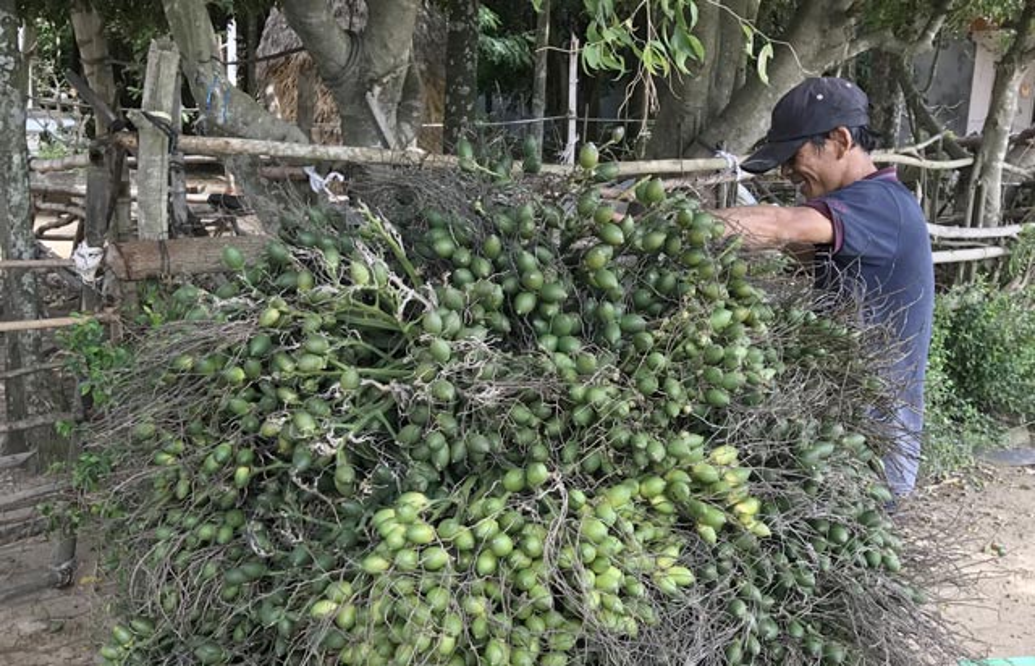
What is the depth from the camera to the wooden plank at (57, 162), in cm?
404.3
